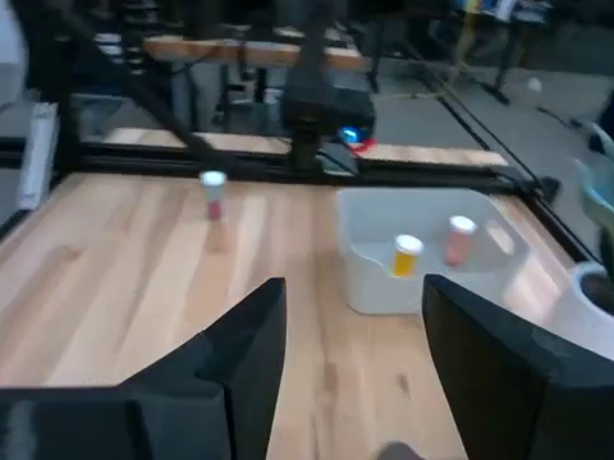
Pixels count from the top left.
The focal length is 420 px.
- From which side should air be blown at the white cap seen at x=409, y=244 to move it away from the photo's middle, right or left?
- left
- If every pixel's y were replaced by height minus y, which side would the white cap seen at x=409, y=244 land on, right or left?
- right
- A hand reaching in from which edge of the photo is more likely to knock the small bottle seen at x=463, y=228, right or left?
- right
